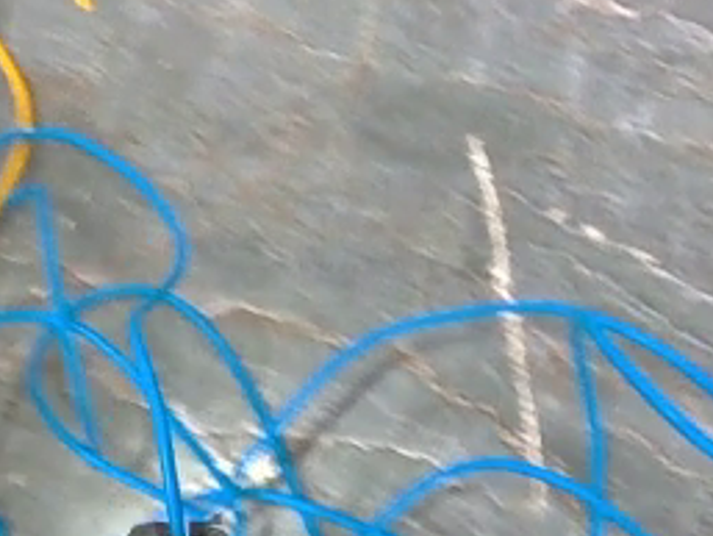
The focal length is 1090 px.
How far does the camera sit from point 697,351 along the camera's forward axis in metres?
0.196

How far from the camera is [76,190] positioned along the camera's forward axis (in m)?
0.214

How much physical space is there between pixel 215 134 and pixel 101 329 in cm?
4.4

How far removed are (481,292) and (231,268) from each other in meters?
0.046

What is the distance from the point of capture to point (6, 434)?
0.659ft

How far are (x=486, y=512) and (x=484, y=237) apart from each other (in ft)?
0.163

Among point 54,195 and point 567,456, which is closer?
point 567,456

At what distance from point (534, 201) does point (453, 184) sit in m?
0.015

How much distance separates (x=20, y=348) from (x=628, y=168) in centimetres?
11.7

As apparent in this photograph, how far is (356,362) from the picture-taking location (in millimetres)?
200

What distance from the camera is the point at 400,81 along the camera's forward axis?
0.704 feet

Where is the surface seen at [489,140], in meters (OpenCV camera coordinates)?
(0.024, -0.023, 0.210)

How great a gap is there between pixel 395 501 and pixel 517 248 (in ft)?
0.165

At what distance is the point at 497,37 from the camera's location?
215 millimetres

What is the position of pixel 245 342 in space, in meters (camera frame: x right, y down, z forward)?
(-0.021, 0.014, 0.202)

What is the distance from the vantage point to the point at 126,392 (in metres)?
0.201

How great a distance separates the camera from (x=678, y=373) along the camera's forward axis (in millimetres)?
195

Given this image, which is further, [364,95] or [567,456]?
[364,95]

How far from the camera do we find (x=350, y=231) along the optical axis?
207mm

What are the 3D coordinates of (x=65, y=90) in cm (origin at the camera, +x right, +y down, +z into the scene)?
(-5.9, -3.6, 22.0)
